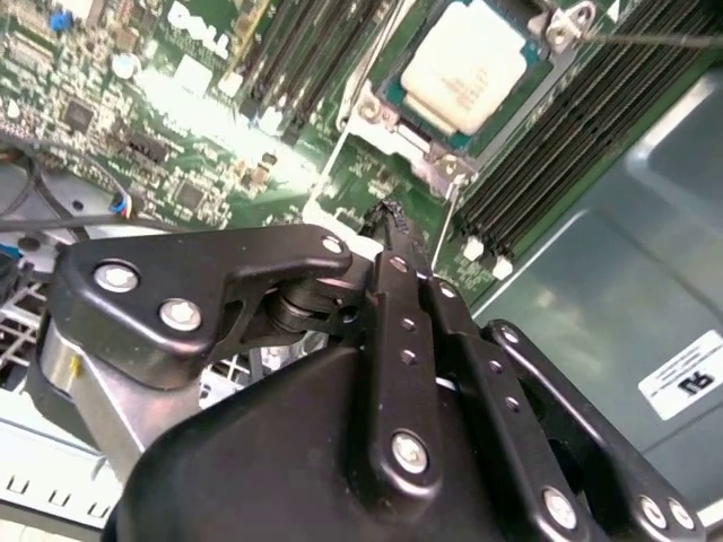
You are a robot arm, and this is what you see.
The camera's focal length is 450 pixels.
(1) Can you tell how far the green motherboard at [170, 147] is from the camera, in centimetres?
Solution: Its depth is about 21.4 cm.
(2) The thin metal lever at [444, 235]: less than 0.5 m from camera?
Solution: Yep
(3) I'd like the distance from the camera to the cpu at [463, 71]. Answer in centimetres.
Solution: Around 19.1 cm.
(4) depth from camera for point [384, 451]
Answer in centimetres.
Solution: Its depth is about 6.3 cm.
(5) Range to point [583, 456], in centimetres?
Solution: Maybe 9.9 cm.
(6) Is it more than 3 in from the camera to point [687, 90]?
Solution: Yep
